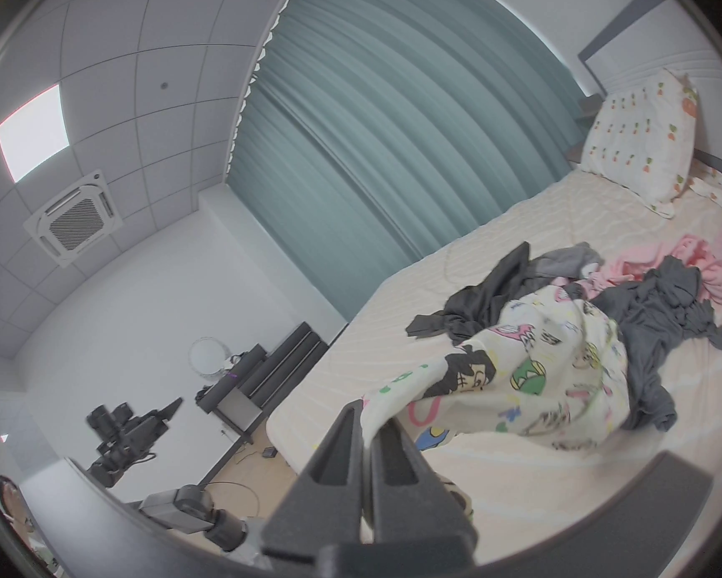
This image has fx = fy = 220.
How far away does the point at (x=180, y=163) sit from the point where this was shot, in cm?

179 centimetres.

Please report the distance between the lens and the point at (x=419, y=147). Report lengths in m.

1.32 metres.

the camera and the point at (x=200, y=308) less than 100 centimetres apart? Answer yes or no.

No.

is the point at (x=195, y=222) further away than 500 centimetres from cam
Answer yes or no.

No.

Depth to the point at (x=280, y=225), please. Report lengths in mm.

2626 millimetres.

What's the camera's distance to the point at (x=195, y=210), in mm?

2702 millimetres.

